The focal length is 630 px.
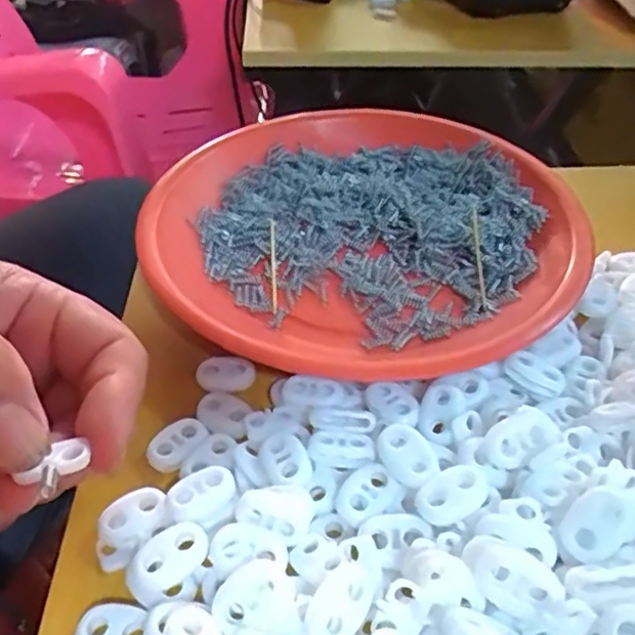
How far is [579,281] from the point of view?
0.751 feet

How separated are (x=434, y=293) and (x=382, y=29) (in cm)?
39.9

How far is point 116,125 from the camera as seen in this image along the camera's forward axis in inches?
23.35

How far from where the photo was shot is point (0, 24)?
2.998 ft

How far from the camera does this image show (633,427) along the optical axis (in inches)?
7.74

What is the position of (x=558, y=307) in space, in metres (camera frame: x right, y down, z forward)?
(0.089, -0.004, 0.232)

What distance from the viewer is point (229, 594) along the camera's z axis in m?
0.170

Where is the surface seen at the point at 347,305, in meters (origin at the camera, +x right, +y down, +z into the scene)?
(0.013, -0.005, 0.270)

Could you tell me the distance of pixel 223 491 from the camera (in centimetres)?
19.6

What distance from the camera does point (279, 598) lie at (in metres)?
0.171

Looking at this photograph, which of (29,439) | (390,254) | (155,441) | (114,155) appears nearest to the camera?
(29,439)

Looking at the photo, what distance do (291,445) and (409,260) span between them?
11.9cm

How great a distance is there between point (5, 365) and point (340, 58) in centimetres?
41.4

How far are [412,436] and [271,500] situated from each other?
0.049 meters

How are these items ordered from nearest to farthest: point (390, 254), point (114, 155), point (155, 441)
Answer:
point (155, 441) < point (390, 254) < point (114, 155)

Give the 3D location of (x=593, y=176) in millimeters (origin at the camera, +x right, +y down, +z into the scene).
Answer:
(157, -80, 359)

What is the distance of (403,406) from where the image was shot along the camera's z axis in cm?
21.9

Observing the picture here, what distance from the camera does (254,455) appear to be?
20.8 cm

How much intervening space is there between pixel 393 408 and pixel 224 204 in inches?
5.86

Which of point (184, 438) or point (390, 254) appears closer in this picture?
point (184, 438)

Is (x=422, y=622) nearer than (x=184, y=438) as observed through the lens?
Yes

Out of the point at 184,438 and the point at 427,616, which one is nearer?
the point at 427,616

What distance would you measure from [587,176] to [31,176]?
27.18 inches
